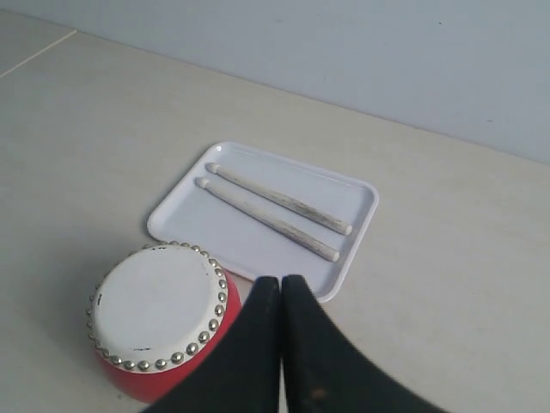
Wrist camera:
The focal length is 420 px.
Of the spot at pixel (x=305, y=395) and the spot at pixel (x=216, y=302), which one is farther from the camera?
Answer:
The spot at pixel (x=216, y=302)
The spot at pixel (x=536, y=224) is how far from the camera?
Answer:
Roughly 52.5 centimetres
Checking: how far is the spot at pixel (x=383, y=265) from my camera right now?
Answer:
Roughly 50.1 centimetres
